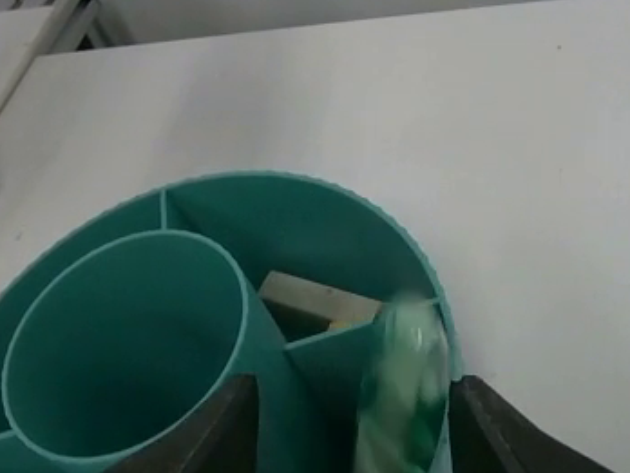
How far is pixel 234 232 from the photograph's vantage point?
0.243 m

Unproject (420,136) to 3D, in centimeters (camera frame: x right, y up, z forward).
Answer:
(5.3, 4.9, 35.4)

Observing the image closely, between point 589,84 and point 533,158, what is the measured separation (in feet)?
0.180

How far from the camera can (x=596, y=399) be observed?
0.245 m

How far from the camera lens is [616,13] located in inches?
14.62

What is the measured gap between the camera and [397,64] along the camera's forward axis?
39.5 cm

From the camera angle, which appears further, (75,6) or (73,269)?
(75,6)

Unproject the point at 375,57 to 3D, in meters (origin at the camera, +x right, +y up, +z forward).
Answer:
(0.034, 0.099, 0.404)

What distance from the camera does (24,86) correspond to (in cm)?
48.8

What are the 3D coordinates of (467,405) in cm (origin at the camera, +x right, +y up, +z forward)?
(2.8, -3.0, 12.5)

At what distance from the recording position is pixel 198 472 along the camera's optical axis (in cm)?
9.5

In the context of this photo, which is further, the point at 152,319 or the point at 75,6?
the point at 75,6

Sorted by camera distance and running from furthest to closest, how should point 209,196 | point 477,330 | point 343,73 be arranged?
point 343,73
point 477,330
point 209,196

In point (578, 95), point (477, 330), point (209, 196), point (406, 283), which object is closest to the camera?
point (406, 283)

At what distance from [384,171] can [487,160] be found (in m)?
0.049

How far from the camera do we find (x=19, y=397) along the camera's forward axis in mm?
168

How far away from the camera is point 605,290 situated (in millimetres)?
271

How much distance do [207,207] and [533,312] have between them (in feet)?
0.435

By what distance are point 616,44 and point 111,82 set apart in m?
0.298

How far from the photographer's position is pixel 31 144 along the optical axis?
444 mm

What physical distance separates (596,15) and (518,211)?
13.8 centimetres

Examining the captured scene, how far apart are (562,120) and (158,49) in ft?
0.862

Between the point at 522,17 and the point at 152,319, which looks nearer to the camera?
the point at 152,319
